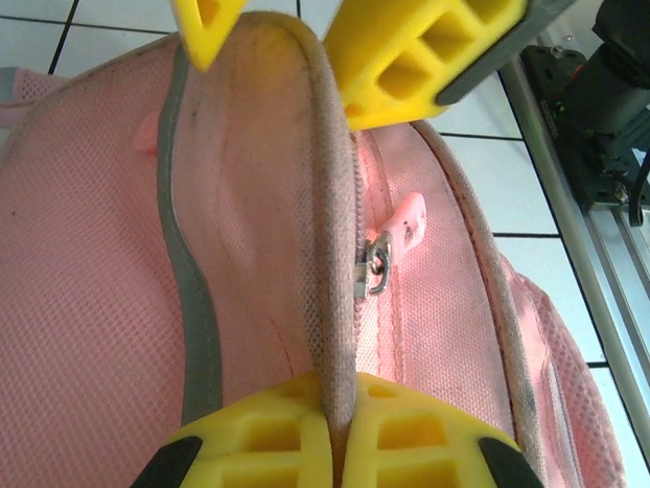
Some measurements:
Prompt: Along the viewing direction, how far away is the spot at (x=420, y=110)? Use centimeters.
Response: Somewhere near 10.5 centimeters.

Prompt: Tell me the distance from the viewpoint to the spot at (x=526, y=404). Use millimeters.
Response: Approximately 99 millimeters.

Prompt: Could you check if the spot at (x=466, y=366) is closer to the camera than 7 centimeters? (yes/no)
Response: No

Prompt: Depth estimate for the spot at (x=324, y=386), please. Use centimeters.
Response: Close to 7.3 centimeters.

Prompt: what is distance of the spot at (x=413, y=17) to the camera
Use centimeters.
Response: Its depth is about 8.7 centimeters.

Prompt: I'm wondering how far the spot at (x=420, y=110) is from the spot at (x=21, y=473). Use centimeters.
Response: Approximately 14.7 centimeters.

